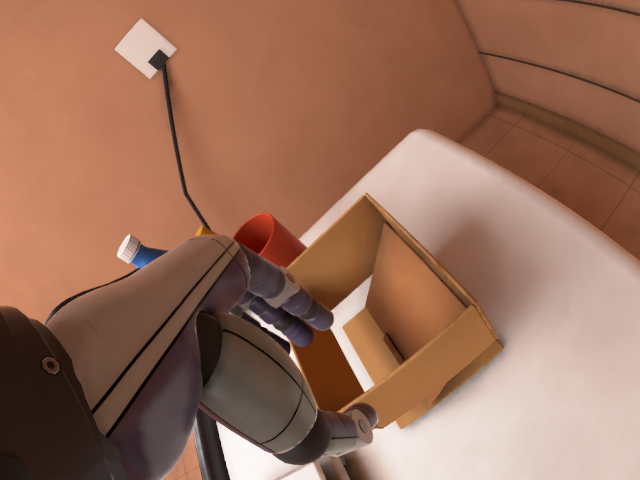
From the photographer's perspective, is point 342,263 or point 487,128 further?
point 487,128

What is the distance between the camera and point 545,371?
0.226m

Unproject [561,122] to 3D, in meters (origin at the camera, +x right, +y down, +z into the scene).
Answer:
(1.109, -0.539, 1.125)

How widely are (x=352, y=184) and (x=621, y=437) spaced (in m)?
1.393

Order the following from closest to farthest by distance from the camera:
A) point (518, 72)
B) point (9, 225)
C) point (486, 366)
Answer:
point (486, 366) < point (9, 225) < point (518, 72)

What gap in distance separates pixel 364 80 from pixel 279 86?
356mm

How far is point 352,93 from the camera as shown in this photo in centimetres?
122.0

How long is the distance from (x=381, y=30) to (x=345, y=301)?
1.167 m

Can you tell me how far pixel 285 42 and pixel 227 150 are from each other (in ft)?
1.523

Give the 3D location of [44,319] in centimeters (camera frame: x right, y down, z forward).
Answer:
(-142.6, 41.2, 120.9)

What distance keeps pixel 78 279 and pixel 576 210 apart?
2152 millimetres

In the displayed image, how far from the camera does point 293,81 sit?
111.2cm

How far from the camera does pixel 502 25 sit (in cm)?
100.4

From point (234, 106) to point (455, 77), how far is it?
104.0 cm

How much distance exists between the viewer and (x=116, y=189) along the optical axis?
107.4 cm

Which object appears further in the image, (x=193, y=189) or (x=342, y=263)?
(x=193, y=189)

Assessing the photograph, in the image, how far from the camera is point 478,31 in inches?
45.97

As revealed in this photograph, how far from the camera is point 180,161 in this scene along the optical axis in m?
1.062

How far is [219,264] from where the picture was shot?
0.103 metres

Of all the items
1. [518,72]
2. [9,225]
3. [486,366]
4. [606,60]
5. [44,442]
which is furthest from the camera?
[518,72]

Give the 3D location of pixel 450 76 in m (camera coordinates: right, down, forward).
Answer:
(0.622, -0.779, 1.319)

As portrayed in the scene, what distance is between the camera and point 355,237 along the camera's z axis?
0.312m

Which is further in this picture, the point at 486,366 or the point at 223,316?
the point at 486,366
